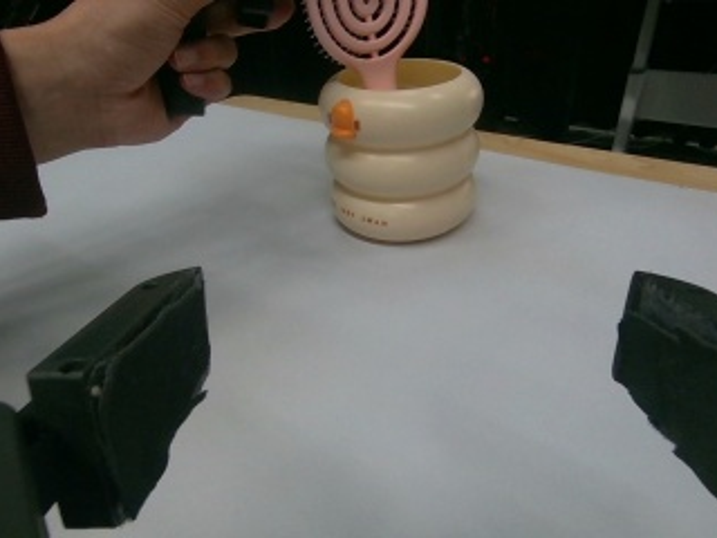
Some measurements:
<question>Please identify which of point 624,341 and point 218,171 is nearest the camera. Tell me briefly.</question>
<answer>Point 624,341, I think.</answer>
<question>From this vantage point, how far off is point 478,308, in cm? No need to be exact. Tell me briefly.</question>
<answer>The depth is 27 centimetres.</answer>
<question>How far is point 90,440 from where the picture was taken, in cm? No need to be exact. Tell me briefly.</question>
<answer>It's roughly 6 centimetres from the lens.</answer>
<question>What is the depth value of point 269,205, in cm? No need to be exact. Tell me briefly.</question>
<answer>I'd estimate 39 centimetres.</answer>
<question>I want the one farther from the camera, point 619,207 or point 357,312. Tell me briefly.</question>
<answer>I'd go with point 619,207.</answer>
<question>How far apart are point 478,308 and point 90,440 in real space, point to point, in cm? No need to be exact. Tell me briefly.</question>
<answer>I'd say 23 centimetres.</answer>
